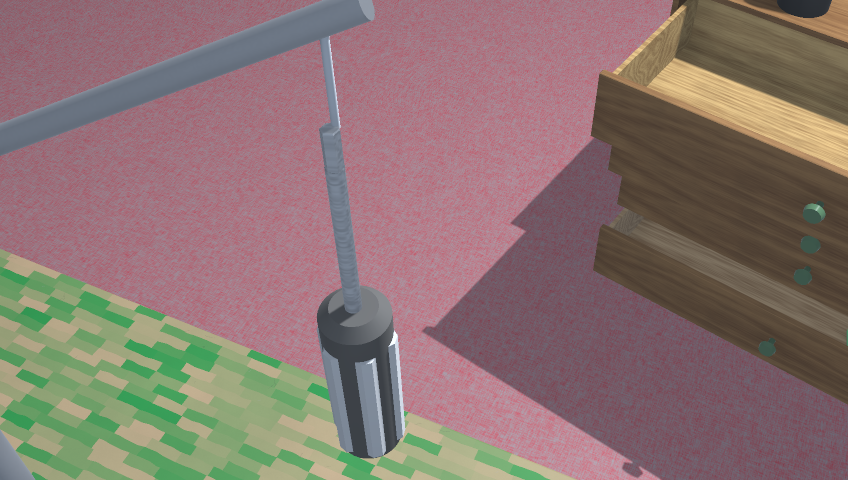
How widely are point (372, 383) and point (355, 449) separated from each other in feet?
0.112

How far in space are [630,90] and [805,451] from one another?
2.549 feet

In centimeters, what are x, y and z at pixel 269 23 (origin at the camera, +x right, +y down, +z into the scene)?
(-2.7, -3.8, 16.1)

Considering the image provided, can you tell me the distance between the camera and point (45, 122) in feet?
0.592

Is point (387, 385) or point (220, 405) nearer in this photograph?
point (387, 385)

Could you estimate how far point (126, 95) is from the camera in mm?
173

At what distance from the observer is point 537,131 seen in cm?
222.8

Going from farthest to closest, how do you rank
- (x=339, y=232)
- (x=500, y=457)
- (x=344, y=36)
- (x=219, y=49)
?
(x=344, y=36), (x=500, y=457), (x=339, y=232), (x=219, y=49)

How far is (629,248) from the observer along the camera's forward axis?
1636mm

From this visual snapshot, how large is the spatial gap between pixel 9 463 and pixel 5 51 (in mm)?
2505

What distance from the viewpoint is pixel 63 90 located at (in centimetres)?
238.7

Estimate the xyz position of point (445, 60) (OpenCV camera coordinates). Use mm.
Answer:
(57, -474, 2429)

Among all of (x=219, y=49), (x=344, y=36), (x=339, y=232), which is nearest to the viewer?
(x=219, y=49)

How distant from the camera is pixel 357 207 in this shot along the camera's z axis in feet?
6.794

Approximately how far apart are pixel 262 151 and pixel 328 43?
2.085 meters

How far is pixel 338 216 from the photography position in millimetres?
191

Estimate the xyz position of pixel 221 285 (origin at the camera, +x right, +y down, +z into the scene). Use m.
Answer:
(-0.424, 0.095, 1.927)

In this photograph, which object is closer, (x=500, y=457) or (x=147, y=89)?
(x=147, y=89)

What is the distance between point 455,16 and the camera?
2.564 metres

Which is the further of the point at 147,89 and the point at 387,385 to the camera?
the point at 387,385

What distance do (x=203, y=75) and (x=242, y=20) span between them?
2526mm

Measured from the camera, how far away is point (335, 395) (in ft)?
0.758

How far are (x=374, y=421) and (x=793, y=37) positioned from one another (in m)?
1.370
